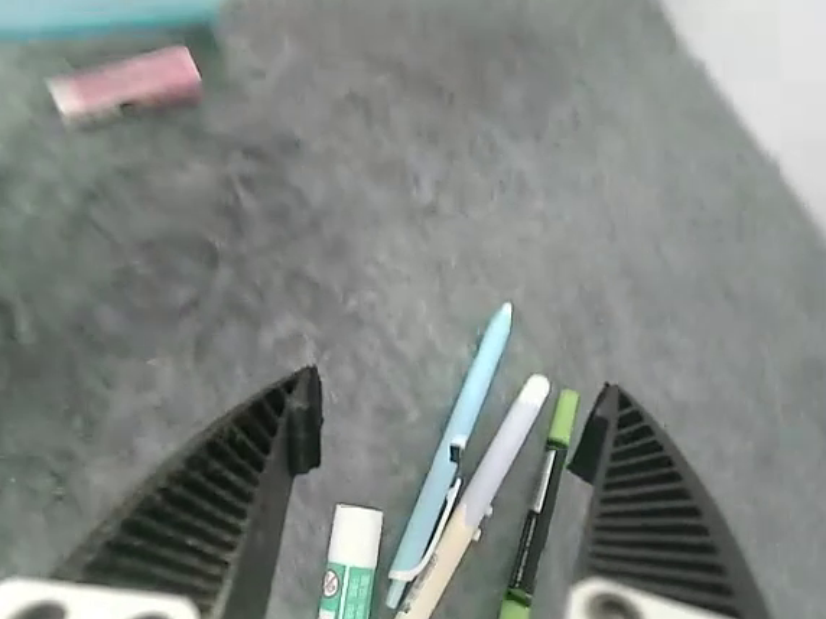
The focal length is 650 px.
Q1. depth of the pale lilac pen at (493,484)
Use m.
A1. 0.290 m.

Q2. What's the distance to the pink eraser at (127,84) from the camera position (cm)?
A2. Close to 28.4 cm.

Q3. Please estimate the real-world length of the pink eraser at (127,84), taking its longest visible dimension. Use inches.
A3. Approximately 2.5 in.

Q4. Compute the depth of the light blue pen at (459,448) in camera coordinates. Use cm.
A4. 29.1 cm or so.

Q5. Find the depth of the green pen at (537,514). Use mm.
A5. Maybe 296 mm.

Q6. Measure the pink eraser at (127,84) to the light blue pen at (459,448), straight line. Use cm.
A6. They're about 21.6 cm apart.

